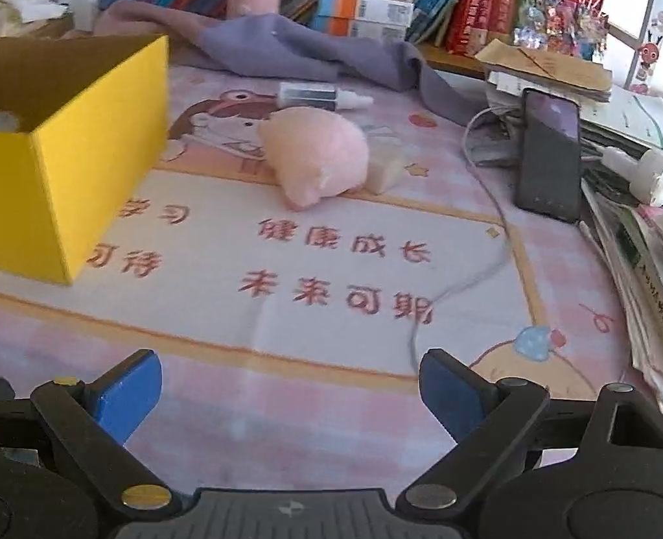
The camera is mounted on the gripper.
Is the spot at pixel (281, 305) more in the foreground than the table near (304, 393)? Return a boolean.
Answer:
False
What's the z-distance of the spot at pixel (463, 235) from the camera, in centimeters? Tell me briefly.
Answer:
In this image, the depth of the spot at pixel (463, 235) is roughly 41.1 centimeters.
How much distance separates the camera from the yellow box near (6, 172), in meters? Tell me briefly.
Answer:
Relative to the camera, the yellow box near (6, 172) sits at a depth of 0.235 meters.
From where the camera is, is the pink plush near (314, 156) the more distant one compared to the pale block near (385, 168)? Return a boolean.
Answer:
False
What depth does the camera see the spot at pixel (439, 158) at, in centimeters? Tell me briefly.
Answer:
Relative to the camera, the spot at pixel (439, 158) sits at a depth of 51.5 centimeters.
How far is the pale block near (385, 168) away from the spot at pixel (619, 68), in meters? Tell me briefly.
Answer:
The pale block near (385, 168) and the spot at pixel (619, 68) are 0.558 meters apart.
